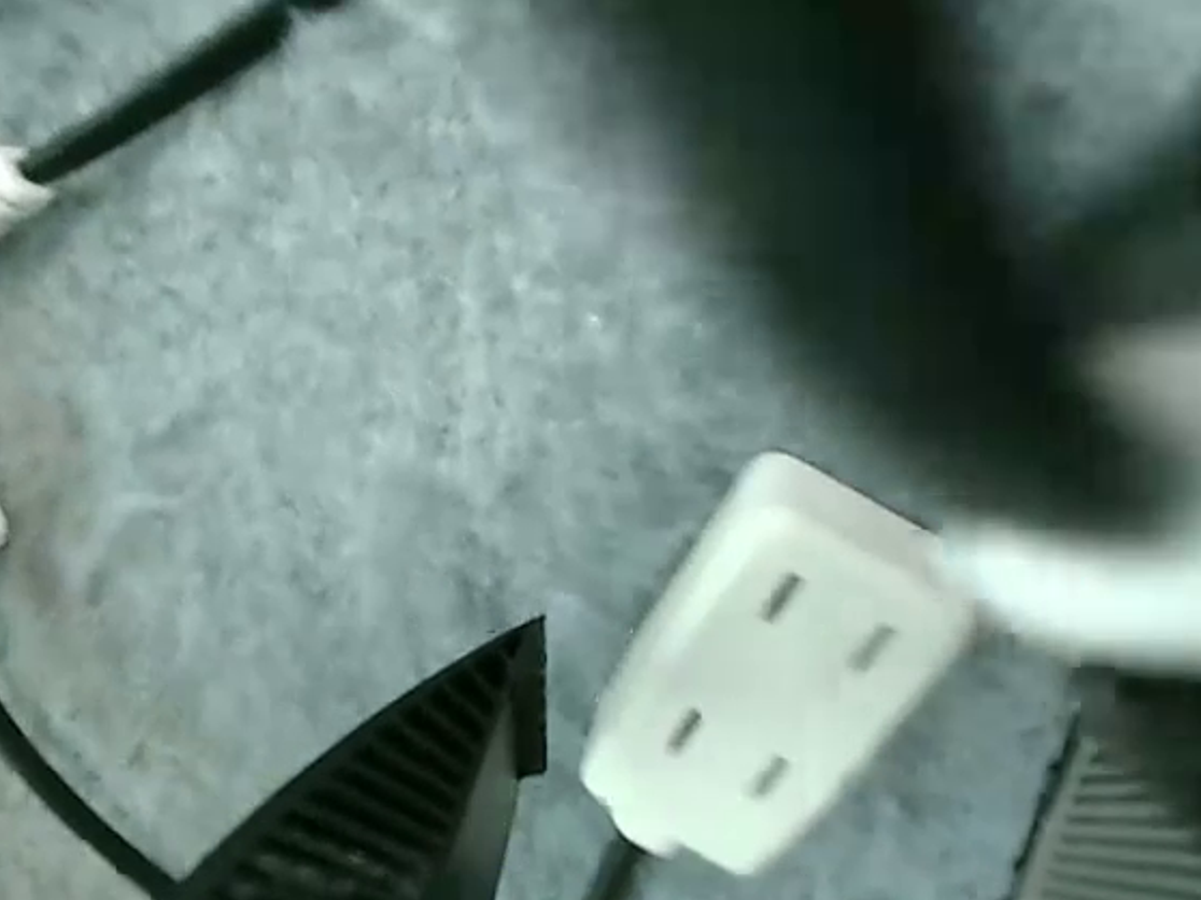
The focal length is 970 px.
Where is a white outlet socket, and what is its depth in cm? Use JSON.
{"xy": [771, 659], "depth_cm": 11.1}
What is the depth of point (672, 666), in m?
0.115
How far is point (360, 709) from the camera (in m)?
0.146
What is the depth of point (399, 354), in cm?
12.6
